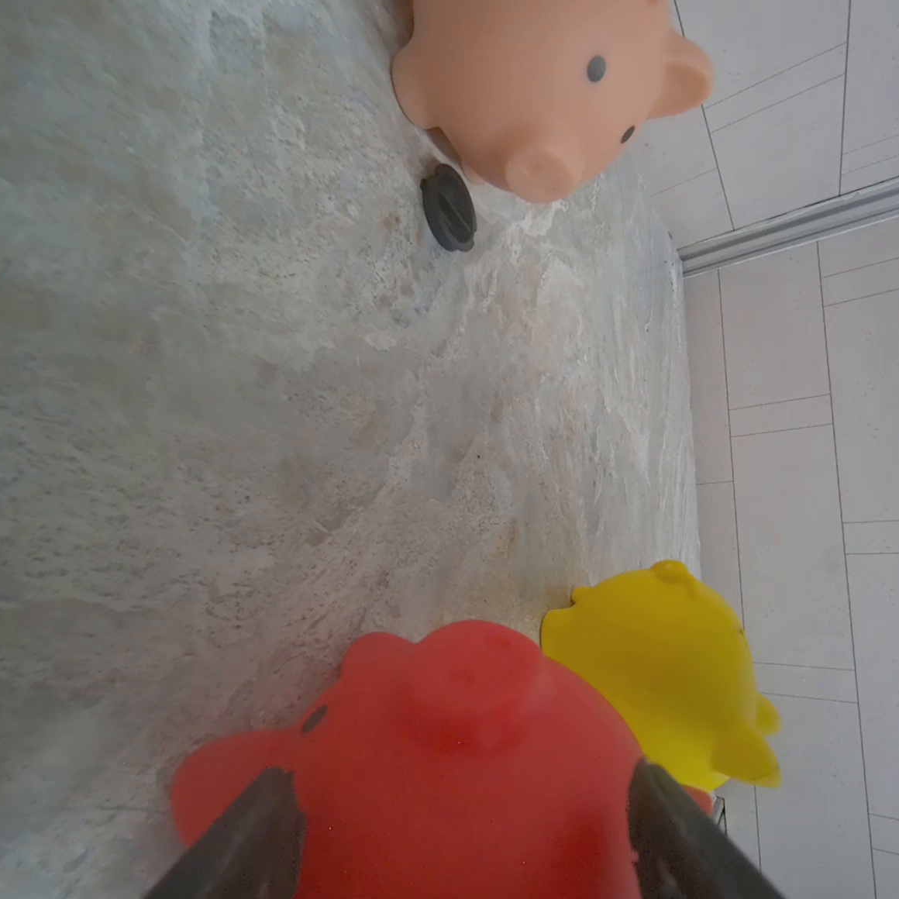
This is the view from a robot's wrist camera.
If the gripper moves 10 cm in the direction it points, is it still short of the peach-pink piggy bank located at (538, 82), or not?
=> yep
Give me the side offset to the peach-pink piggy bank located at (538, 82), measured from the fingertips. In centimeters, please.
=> 2.6 cm to the right
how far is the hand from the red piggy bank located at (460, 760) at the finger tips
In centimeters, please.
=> 0.7 cm
